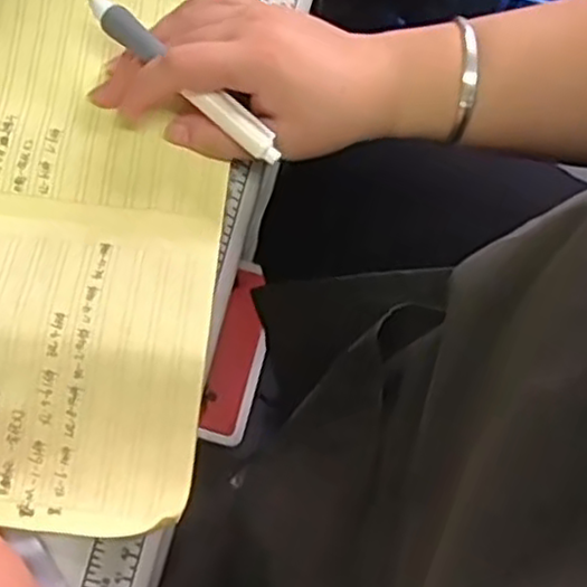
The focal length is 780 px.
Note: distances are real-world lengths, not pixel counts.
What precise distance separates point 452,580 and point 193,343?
0.529ft

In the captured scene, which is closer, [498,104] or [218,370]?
[498,104]

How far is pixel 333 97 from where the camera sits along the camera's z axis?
37.6 cm

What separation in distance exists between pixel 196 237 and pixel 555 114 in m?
0.188

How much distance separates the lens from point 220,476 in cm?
102.4

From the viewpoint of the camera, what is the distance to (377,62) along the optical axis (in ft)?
1.247

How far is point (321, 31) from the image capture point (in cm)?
39.4

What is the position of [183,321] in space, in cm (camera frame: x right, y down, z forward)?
(-5.1, 1.3, 36.4)

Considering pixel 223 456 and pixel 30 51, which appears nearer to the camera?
pixel 30 51

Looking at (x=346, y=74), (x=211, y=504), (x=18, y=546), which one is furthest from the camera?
(x=211, y=504)

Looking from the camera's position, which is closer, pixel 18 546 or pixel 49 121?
pixel 18 546

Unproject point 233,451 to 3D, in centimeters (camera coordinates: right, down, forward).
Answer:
(-7.9, 20.3, 102.9)

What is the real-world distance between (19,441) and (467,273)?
0.212 metres

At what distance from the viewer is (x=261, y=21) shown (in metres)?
0.373

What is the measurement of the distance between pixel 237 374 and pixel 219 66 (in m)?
0.713

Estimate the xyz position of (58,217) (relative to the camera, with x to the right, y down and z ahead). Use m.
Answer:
(-0.117, -0.037, 0.379)

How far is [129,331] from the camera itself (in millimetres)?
358

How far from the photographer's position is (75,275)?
0.363 m

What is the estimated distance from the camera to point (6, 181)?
38.3cm

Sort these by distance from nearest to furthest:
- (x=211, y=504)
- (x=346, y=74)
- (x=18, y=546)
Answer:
(x=18, y=546) < (x=346, y=74) < (x=211, y=504)

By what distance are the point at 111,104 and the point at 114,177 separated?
0.039 meters

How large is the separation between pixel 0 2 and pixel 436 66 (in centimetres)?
23.3

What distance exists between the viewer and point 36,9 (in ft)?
1.323
